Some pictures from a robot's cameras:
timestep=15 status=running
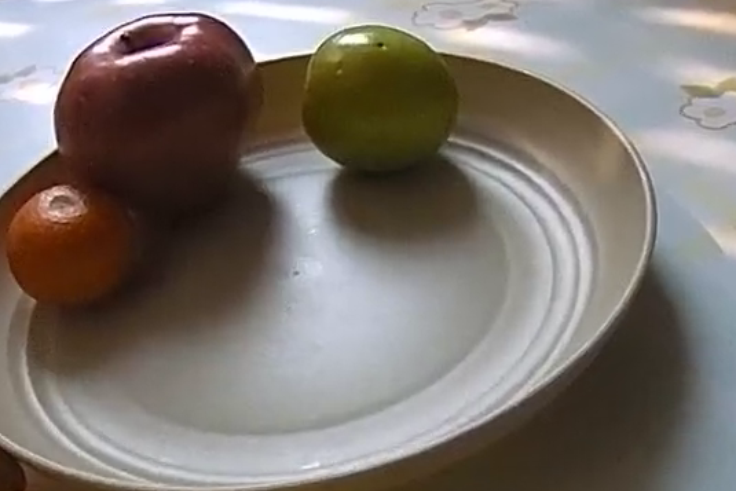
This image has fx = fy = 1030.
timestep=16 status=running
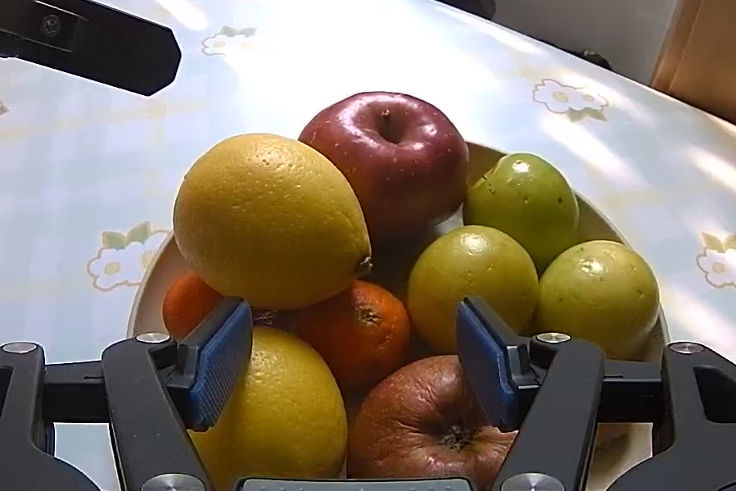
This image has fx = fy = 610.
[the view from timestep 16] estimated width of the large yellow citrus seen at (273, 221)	56 mm.
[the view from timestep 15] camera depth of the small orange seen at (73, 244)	283 mm.
